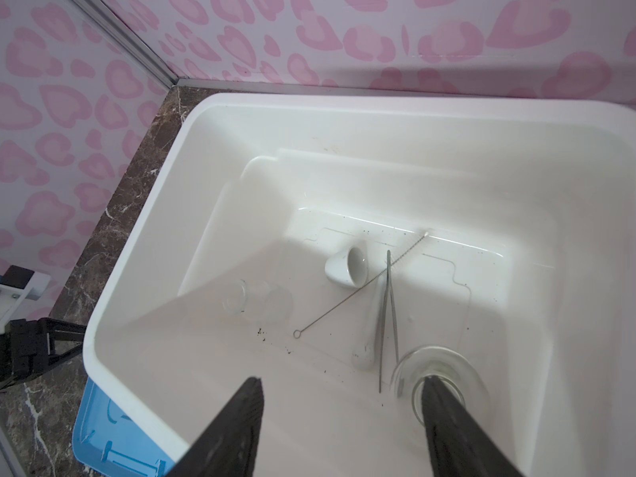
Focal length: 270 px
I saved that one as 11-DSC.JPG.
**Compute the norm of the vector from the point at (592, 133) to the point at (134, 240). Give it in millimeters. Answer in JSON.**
{"value_mm": 312}

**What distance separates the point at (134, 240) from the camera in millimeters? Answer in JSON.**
{"value_mm": 238}

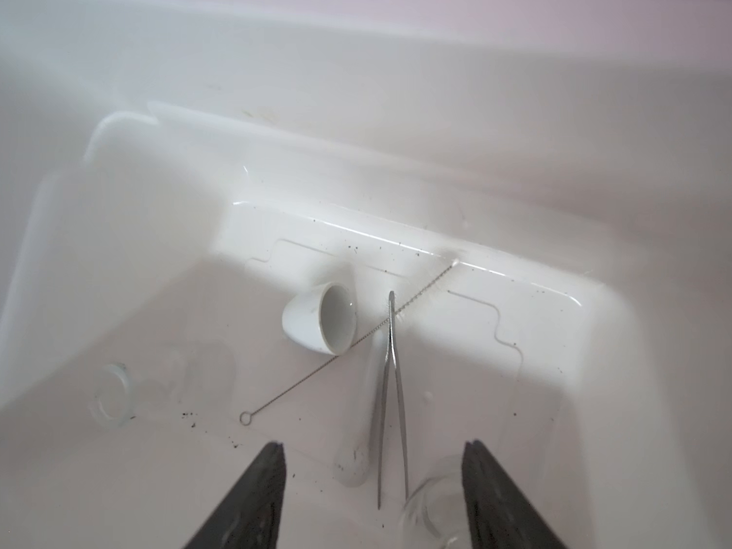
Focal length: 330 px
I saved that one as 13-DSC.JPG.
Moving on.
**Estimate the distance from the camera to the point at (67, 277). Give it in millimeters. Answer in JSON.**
{"value_mm": 178}

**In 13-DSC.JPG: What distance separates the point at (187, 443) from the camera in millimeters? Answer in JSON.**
{"value_mm": 265}

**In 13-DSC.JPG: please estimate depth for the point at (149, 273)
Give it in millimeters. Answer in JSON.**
{"value_mm": 221}

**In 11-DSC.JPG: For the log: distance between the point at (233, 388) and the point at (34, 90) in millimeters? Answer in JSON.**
{"value_mm": 656}

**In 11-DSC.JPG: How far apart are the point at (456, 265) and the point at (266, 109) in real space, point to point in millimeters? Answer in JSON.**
{"value_mm": 235}

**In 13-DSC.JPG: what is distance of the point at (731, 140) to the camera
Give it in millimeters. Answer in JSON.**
{"value_mm": 59}

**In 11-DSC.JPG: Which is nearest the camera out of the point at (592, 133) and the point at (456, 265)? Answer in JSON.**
{"value": "point at (592, 133)"}

